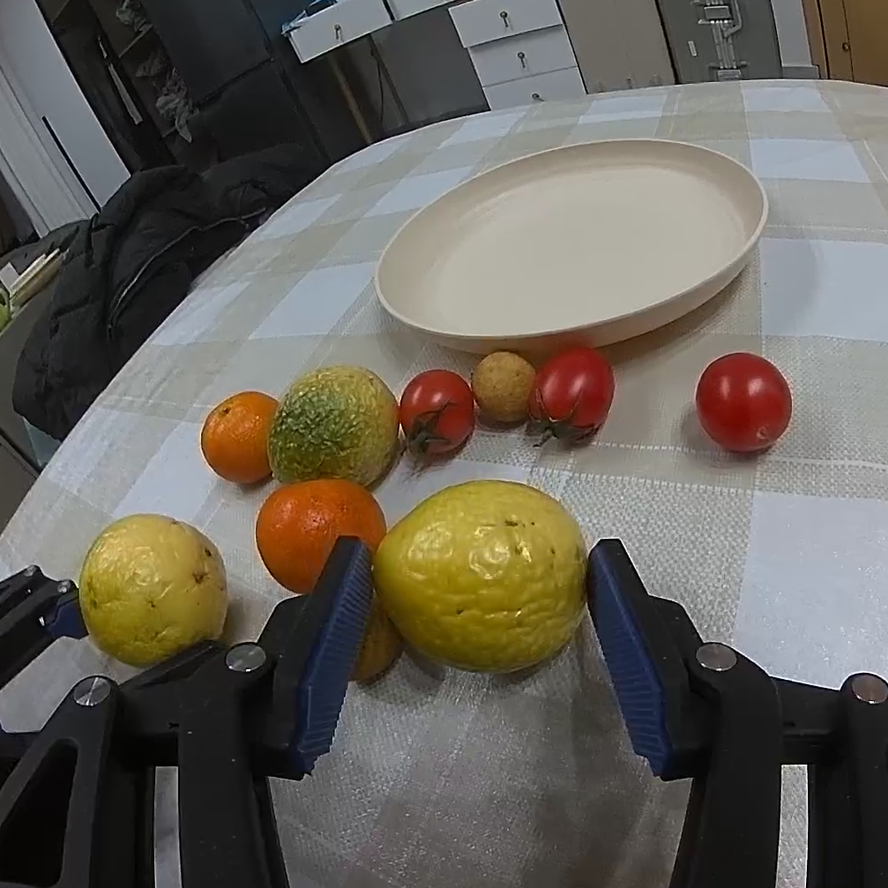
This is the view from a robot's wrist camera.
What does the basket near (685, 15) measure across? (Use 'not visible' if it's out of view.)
not visible
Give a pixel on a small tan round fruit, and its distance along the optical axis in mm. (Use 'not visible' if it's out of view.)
(503, 385), 188 millimeters
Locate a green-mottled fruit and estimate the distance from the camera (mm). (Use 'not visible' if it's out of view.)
(334, 425), 177 millimeters
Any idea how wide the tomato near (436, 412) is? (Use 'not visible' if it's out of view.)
Roughly 27 millimeters.
